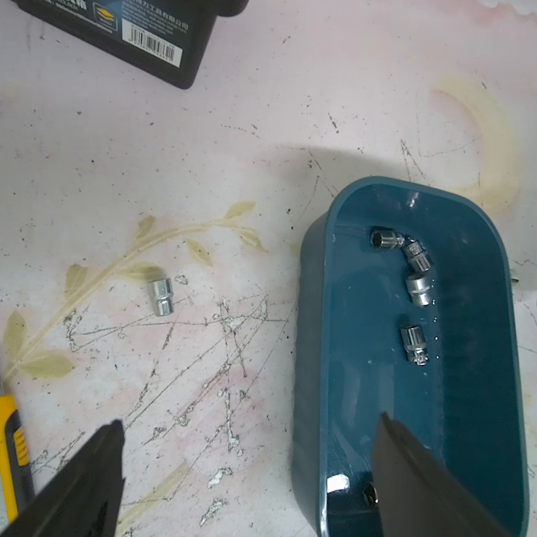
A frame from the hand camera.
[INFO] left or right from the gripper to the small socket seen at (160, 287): left
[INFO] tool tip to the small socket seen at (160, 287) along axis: 14.1 centimetres
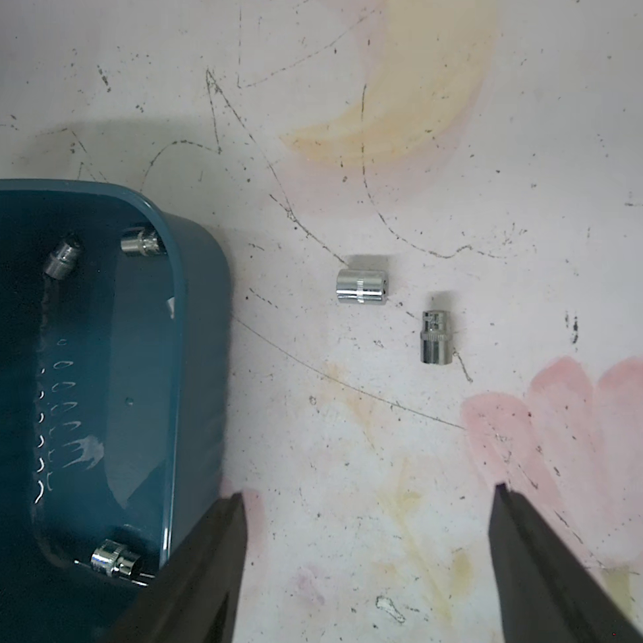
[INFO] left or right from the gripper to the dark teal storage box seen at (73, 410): left
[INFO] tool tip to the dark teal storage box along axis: 16.3 centimetres
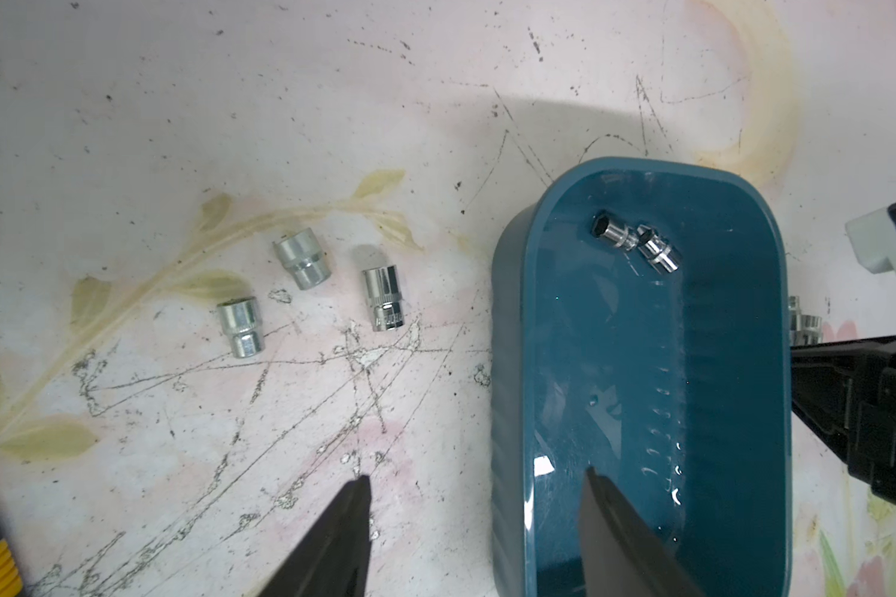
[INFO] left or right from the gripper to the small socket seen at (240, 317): left
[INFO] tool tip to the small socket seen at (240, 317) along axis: 8.5 centimetres
